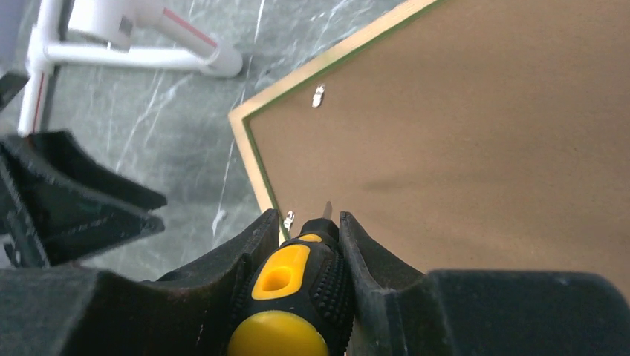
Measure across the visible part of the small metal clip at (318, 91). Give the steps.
Physical size ≈ 2.4 cm
Edges: (315, 107), (321, 83)
Apparent size = √((321 - 315)² + (107 - 83)²) = 25 px
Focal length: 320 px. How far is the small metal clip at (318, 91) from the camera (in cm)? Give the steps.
Depth = focal length × physical size / apparent size = 320 × 2.4 / 25 = 30.7 cm
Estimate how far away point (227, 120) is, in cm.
37.8
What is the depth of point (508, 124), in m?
0.259
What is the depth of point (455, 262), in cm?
26.6
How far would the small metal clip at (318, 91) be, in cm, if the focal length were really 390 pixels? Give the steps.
Depth = focal length × physical size / apparent size = 390 × 2.4 / 25 = 37.4 cm
